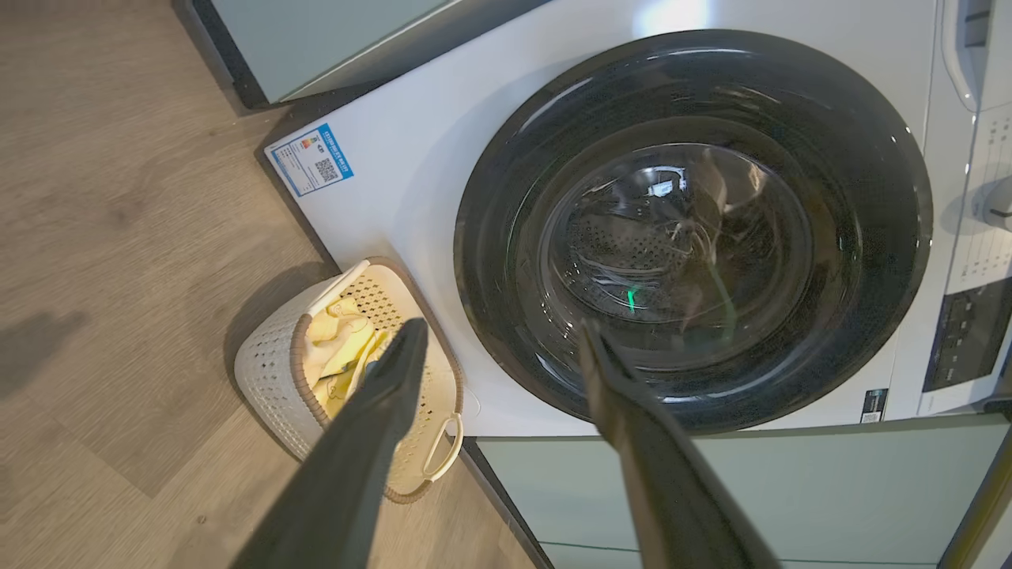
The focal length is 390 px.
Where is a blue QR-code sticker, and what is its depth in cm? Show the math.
Location: (311, 158)
Edge pixels: (298, 136), (323, 186)
Size in the image = √((323 - 298)² + (186 - 136)²) = 56 px
True size ≈ 7.0 cm
Distance = focal length × true size / size in the image = 390 × 7.0 / 56 = 48.8 cm
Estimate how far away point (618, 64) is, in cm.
32.9
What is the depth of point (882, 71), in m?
0.30
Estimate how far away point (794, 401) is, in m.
0.46
